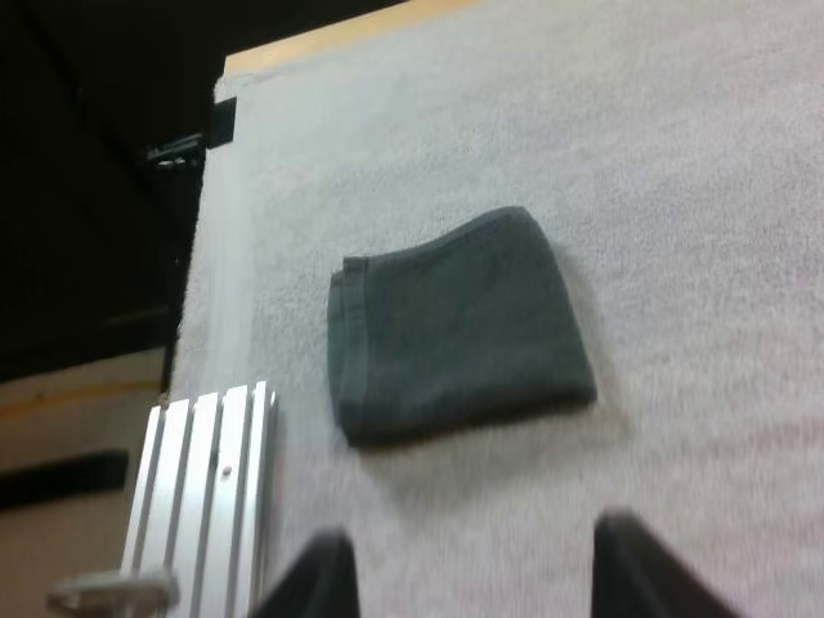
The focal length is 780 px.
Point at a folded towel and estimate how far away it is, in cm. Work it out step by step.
Location: (449, 321)
Edges: (329, 356), (568, 300)
Size in the image = √((568 − 329)² + (356 − 300)²) = 245 px
Physical size ≈ 14.7 cm
Distance = focal length × physical size ÷ size in the image = 780 × 14.7 ÷ 245 = 46.8 cm
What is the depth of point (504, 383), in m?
0.43
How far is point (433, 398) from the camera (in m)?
0.43
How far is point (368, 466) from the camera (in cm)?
43.7
